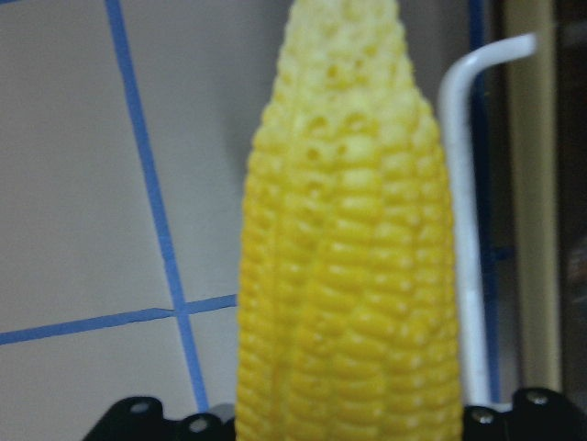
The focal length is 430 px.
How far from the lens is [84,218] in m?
0.299

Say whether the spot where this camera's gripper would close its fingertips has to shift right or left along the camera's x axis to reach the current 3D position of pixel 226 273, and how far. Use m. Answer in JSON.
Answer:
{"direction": "left", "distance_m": 0.063}

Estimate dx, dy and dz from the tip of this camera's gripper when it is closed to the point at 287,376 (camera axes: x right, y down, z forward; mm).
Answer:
(-14, -23, -66)

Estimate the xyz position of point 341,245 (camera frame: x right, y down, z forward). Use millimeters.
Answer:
(10, 5, 89)

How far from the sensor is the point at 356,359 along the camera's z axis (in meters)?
0.089

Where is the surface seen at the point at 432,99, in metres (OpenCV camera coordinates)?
(0.090, -0.081, 0.281)

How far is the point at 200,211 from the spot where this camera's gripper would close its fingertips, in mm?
171

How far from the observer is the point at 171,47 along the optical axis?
27.2 cm

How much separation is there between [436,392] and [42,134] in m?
0.294

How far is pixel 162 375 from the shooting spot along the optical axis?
32.7 cm

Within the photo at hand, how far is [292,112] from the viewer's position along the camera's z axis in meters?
0.091

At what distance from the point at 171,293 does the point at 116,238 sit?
0.182 feet

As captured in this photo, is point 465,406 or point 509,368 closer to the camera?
point 465,406

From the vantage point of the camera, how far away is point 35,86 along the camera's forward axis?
278mm

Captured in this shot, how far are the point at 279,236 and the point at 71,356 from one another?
301 mm

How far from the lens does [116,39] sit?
27.2 centimetres

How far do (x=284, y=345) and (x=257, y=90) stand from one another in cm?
21.8

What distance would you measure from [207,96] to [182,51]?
0.031 metres

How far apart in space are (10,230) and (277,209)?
0.941ft

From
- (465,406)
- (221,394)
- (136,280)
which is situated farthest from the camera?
(221,394)

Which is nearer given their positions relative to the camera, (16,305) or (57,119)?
(57,119)

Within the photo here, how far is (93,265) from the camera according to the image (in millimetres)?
307

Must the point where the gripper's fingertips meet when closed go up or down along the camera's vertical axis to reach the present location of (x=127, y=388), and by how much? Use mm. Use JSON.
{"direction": "down", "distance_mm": 71}

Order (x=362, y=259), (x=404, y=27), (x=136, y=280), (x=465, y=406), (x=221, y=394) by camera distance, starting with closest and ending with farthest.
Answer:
1. (x=362, y=259)
2. (x=465, y=406)
3. (x=404, y=27)
4. (x=136, y=280)
5. (x=221, y=394)

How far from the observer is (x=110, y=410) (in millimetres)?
113

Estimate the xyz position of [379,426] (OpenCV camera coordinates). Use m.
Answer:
(0.018, 0.045, 0.093)

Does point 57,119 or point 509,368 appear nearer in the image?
point 57,119
